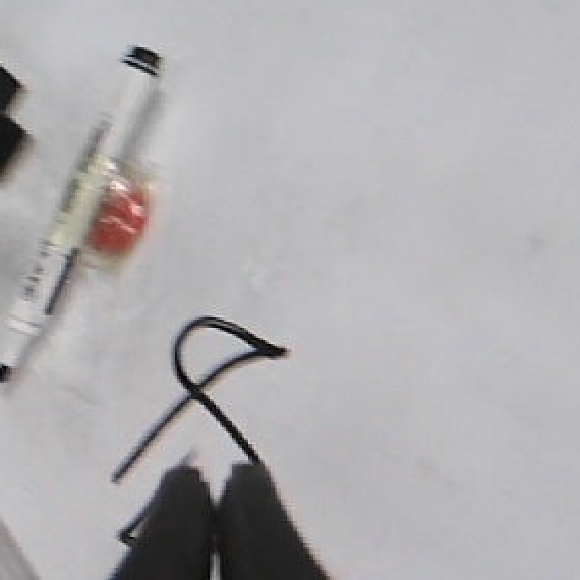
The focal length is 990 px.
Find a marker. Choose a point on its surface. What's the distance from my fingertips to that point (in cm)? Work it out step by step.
Where the fingertips would meet: at (229, 536), depth ≈ 11.7 cm
Marker: at (45, 277), depth ≈ 37.4 cm
Ahead = object depth - fingertip depth = 37.4 - 11.7 = 25.7 cm
Right of the fingertips ≈ -6.8 cm
Down from the fingertips ≈ -2.7 cm
Distance = √(ahead² + right² + down²) = √(25.7² + (-6.8)² + (-2.7)²) = 26.7 cm
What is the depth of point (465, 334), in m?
0.314
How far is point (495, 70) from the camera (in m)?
0.330
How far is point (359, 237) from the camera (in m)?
0.339
